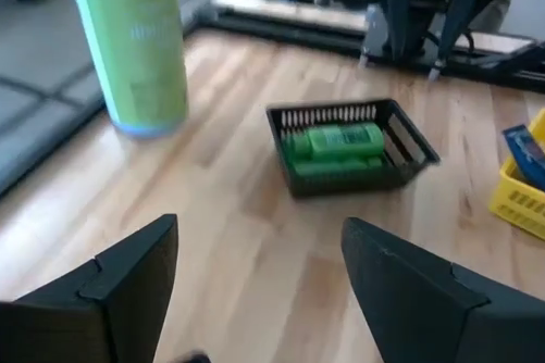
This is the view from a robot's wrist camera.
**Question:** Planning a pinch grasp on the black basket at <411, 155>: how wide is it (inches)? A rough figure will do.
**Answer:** approximately 6in

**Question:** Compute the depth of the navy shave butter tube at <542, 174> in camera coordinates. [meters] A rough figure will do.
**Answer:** approximately 0.32m

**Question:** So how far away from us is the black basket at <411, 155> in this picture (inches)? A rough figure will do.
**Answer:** approximately 15in

